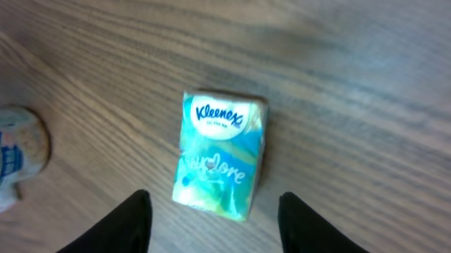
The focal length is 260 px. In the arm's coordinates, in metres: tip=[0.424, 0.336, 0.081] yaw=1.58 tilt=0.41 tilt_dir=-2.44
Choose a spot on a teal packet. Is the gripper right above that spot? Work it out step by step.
Teal packet: pixel (222, 143)
Spot straight below the gripper: (242, 162)
Offset right in the image ≈ -0.012 m
Offset up in the image ≈ 0.010 m
Image right, in the arm's axes = (cos(yaw), sin(yaw)) = (cos(1.58), sin(1.58)) = (-0.009, 1.000)
Image up, in the arm's axes = (-sin(yaw), cos(yaw)) = (-1.000, -0.009)
Move = offset right * image right + offset up * image up = -0.012 * (-0.009, 1.000) + 0.010 * (-1.000, -0.009) = (-0.010, -0.012) m
Goal = tip + move = (0.424, 0.336) + (-0.010, -0.012) = (0.414, 0.324) m
Length of the move = sqrt((-0.010)^2 + (-0.012)^2) = 0.016 m
Lined up (within 0.02 m)? 0.016 < 0.02, so yes
